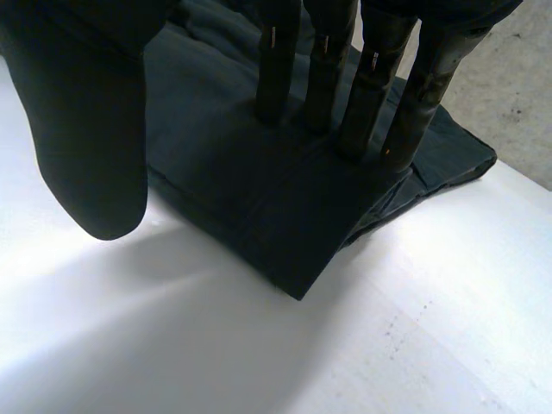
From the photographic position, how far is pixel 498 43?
550 millimetres

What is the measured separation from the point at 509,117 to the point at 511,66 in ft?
0.265

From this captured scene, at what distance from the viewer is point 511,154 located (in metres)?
0.575

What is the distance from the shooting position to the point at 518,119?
0.557 meters

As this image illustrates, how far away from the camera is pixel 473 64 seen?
1.897 feet

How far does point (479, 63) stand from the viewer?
0.573 m

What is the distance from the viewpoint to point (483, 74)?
1.880ft

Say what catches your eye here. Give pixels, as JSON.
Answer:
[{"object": "cloth", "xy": [276, 207]}]

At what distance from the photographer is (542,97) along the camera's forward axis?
53.2cm

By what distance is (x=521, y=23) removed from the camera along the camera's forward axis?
1.731 feet

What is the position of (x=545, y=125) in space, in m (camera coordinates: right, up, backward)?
(0.436, 0.126, -0.538)

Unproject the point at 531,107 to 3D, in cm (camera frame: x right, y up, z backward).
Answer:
(41.8, 15.6, -54.3)
